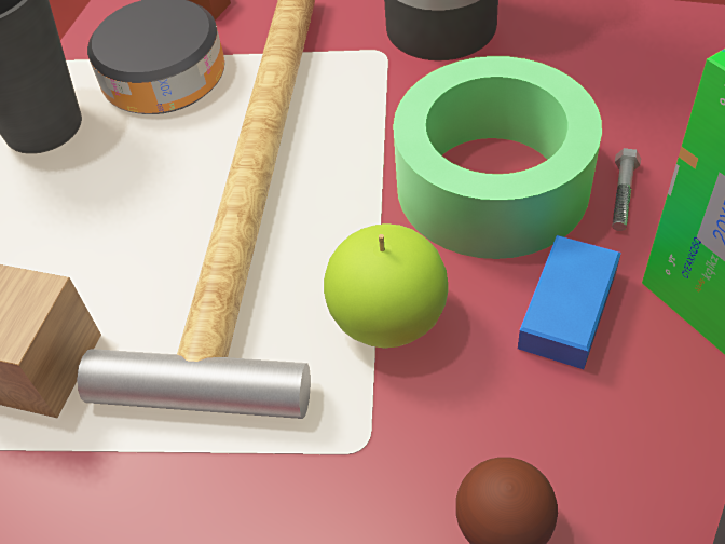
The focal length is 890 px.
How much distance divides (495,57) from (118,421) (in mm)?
290

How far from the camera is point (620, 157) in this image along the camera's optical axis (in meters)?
0.509

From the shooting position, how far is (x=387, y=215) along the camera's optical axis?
510mm

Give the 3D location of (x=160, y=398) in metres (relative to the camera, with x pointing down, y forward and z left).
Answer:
(0.061, 0.426, 0.097)

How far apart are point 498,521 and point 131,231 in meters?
0.277

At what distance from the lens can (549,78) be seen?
49.9cm

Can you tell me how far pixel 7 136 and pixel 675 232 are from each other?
39.9 centimetres

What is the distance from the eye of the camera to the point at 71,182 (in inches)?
21.44

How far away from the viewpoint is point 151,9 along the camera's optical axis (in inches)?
23.17

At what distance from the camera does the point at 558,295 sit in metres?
0.444

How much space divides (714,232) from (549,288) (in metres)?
0.084

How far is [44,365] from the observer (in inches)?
16.69

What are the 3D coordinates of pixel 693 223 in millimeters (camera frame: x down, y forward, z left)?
(-22, 408, -151)

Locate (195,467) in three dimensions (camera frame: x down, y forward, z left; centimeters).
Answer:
(9.3, 42.3, 8.0)

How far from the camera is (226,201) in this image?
0.493 meters

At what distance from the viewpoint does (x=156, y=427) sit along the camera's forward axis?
17.17 inches
